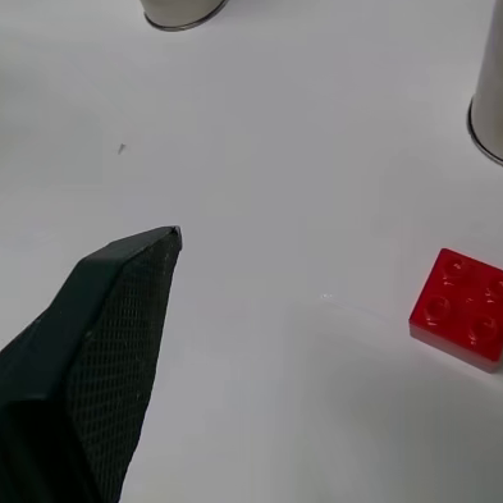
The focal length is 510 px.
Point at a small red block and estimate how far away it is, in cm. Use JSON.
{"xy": [470, 306], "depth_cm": 17.0}
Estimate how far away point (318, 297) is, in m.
0.20
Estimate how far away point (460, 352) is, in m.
0.17
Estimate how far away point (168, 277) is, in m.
0.10
